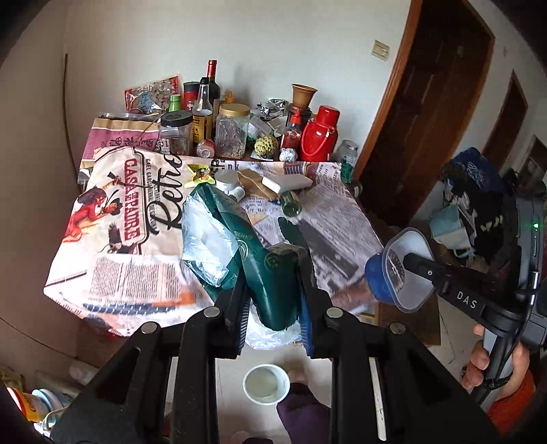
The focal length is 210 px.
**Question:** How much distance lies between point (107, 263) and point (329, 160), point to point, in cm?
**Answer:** 64.6 centimeters

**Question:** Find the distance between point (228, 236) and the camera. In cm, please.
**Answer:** 12.3 centimeters

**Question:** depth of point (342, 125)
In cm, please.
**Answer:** 91.7 centimeters

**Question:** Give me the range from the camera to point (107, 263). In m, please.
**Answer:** 0.303 meters

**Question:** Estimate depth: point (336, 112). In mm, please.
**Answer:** 528 millimeters

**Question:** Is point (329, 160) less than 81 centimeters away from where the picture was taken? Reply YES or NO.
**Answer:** YES

